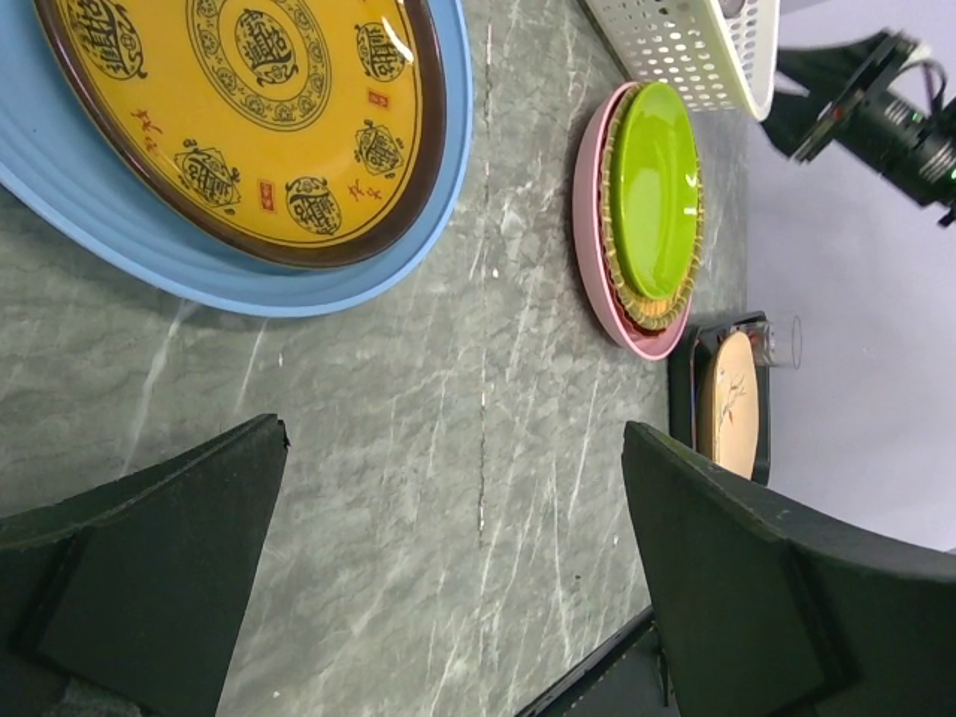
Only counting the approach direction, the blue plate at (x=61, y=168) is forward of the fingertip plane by 0.054 m.
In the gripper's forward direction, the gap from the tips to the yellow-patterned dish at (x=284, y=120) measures 0.112 m.
